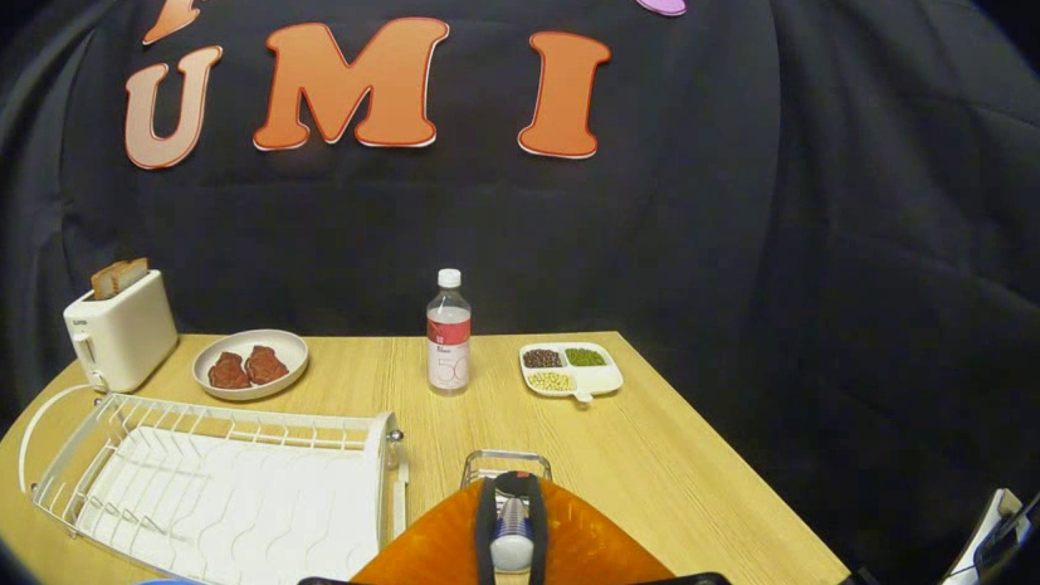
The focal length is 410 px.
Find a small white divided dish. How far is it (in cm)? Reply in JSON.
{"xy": [571, 370], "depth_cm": 62.4}
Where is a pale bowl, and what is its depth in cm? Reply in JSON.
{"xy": [250, 364], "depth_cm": 53.6}
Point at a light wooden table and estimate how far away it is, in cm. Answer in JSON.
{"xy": [672, 473], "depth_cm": 41.5}
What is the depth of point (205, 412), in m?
0.34
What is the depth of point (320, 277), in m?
0.72
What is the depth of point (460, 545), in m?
0.09
